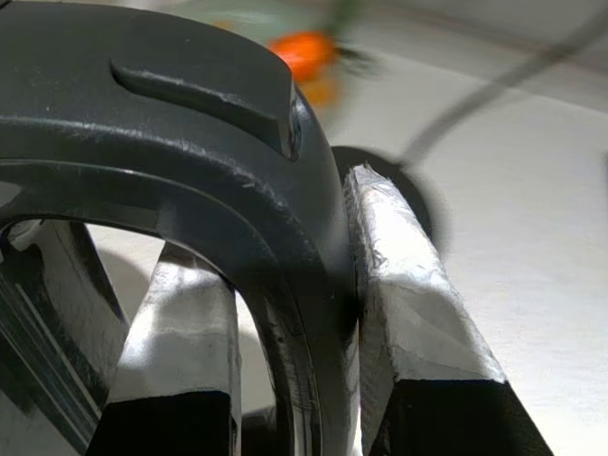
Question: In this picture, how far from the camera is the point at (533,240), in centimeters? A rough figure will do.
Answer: Depth: 52 centimeters.

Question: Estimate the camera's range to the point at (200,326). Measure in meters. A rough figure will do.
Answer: About 0.09 meters.

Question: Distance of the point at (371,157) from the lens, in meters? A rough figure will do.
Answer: 0.53 meters or so.

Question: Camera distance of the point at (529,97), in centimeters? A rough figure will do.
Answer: It's roughly 61 centimeters from the lens.

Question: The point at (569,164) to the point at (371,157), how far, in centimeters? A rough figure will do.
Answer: Estimated: 19 centimeters.

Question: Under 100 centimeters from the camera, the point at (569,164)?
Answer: yes

